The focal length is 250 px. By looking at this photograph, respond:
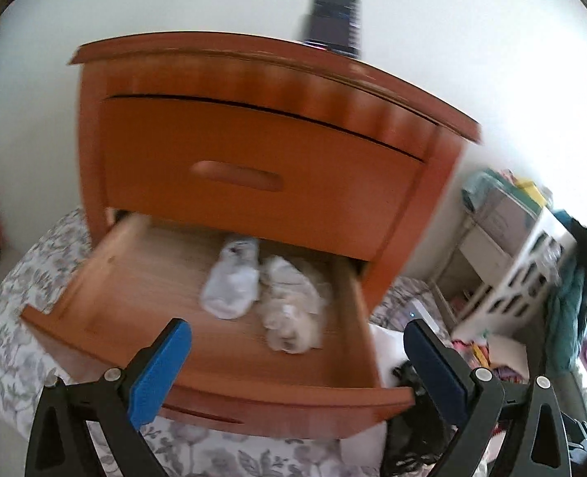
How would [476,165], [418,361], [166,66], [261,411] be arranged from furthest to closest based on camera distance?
[476,165] → [166,66] → [261,411] → [418,361]

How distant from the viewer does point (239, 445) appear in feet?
0.98

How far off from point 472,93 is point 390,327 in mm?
709

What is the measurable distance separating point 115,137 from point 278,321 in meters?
0.30

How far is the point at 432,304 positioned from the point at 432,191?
23.65 inches

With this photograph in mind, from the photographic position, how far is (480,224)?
62.9cm

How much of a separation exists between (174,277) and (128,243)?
98mm

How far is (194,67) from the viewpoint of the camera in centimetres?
19.6

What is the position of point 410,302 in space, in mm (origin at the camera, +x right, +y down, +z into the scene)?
(329, 177, 638)

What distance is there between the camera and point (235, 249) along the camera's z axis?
386mm

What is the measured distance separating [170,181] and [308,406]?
0.885 ft

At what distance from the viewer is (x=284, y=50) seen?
0.570 ft

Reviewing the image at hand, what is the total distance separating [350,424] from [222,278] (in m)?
0.25

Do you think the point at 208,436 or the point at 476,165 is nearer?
the point at 208,436

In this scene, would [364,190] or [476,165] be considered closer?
[364,190]

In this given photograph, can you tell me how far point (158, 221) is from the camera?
41.9 cm

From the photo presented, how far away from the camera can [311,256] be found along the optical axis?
0.46 metres

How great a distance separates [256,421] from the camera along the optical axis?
18.8 cm

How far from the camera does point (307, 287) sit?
349mm

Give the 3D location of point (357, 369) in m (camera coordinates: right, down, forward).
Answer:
(0.075, 0.154, 0.261)

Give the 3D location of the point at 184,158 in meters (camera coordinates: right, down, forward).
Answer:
(-0.120, -0.089, 0.251)

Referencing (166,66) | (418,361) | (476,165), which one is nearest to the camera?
(418,361)
